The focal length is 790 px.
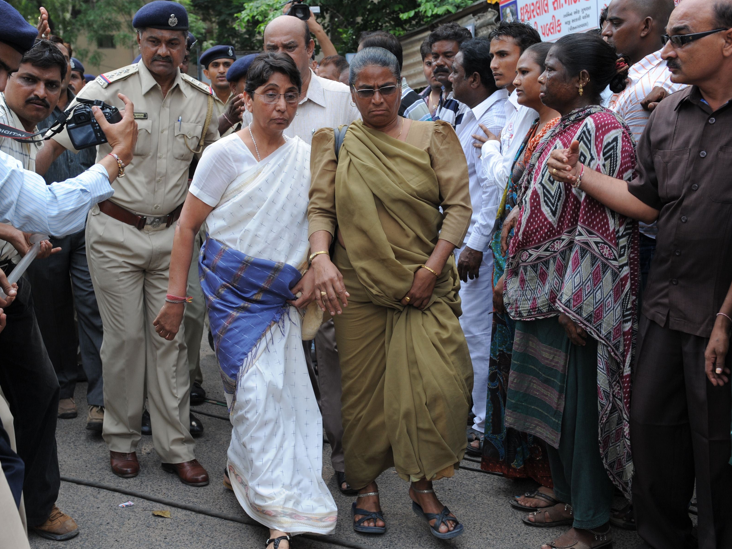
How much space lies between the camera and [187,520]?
3827 millimetres

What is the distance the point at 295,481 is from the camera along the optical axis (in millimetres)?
3520

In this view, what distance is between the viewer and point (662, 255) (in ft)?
10.6

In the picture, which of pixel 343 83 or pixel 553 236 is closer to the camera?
pixel 553 236

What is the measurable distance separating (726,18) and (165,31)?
2.89 meters

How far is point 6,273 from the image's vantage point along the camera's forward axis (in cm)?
335

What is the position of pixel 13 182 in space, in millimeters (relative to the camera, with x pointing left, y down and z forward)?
(1199, -313, 2622)

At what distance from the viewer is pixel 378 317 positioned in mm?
3752

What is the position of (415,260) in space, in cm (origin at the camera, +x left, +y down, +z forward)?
(-23, -6, 366)

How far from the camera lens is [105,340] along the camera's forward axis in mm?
4422

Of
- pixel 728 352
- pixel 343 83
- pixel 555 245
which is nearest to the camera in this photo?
pixel 728 352

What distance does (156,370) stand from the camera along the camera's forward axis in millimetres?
4435

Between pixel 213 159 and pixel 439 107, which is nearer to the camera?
pixel 213 159

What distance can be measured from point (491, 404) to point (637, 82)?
5.84ft

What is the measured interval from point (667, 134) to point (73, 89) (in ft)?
15.3

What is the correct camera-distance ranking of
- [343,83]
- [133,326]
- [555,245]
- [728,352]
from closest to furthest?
1. [728,352]
2. [555,245]
3. [133,326]
4. [343,83]

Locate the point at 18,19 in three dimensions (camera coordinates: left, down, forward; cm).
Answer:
(130, -95, 286)

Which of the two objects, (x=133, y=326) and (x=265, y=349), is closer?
(x=265, y=349)

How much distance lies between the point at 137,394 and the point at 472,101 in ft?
9.42

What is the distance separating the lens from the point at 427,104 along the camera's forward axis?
6210 millimetres

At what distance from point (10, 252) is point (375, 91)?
1764 millimetres

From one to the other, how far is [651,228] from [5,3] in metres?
2.88

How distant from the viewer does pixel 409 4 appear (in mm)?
13960
